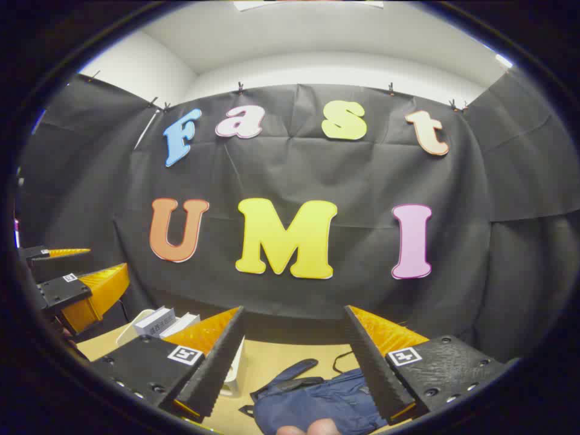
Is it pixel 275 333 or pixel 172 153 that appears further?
pixel 172 153

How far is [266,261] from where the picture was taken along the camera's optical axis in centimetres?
66.0

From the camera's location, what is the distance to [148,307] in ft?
1.96

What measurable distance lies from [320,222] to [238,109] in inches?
26.53

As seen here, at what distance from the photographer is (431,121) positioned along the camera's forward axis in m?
0.56

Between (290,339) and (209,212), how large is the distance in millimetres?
629

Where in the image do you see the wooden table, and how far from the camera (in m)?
(272,359), 0.514 m

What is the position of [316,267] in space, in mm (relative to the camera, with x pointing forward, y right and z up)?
(626, 89, -182)

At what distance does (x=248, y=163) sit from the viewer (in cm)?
70.4

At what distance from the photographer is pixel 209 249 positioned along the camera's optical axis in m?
0.70

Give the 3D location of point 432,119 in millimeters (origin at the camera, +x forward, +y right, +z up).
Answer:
(560, 569, 474)

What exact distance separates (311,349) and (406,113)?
112.2cm

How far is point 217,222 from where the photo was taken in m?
0.71

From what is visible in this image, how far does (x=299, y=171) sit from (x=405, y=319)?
2.465 feet

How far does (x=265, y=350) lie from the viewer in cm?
56.9

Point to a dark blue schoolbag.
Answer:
[316,399]

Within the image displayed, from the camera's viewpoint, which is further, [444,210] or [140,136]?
[140,136]

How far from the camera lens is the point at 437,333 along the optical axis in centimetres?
53.0

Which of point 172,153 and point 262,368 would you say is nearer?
point 262,368

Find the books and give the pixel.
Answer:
(156, 321)
